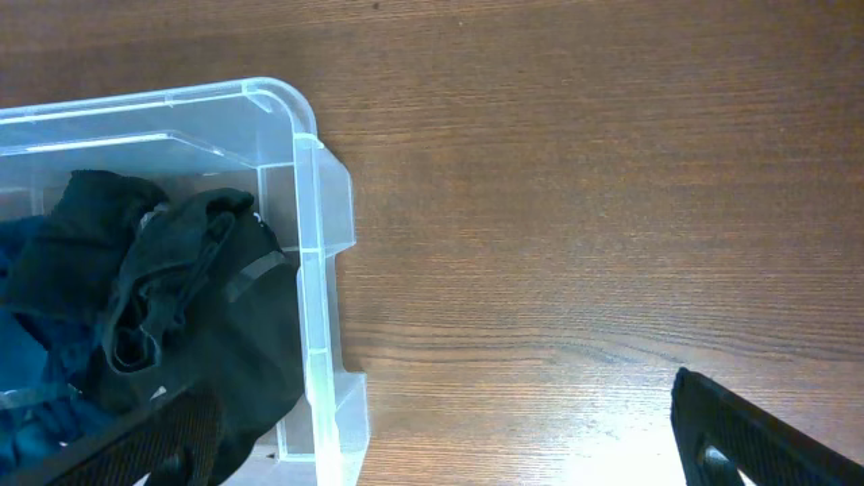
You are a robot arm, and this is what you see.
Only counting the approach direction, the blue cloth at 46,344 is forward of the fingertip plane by 16.4 cm.
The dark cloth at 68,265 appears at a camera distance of 29.2 cm.
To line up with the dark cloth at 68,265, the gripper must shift left.
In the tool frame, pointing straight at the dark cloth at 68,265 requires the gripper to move down.
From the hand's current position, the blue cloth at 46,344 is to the left.
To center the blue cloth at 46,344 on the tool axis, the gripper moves 25.9 cm to the left and 11.5 cm down.
